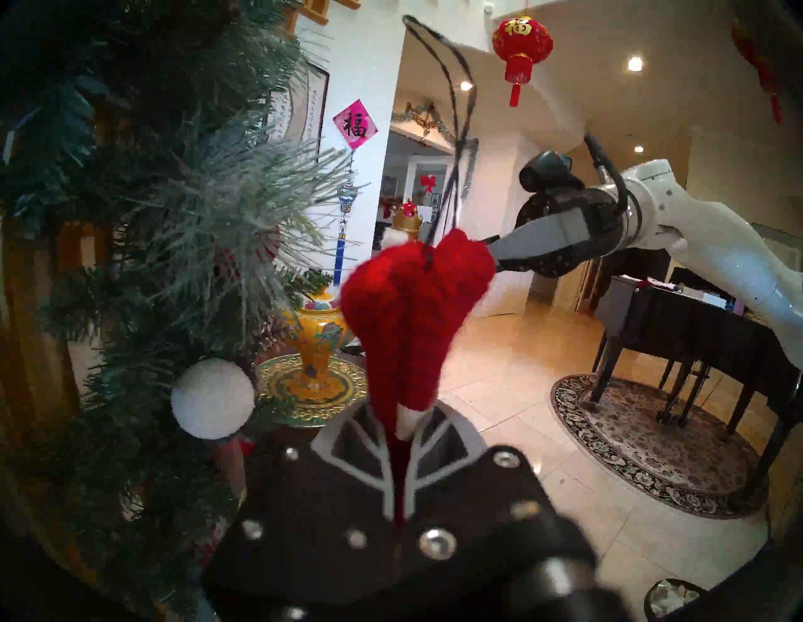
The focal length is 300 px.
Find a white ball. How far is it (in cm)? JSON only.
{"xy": [213, 394], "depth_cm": 22.9}
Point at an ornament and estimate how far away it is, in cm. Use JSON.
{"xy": [522, 42], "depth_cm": 160.6}
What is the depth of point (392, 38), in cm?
161.5
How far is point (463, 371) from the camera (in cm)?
238.9
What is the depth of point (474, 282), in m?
0.088
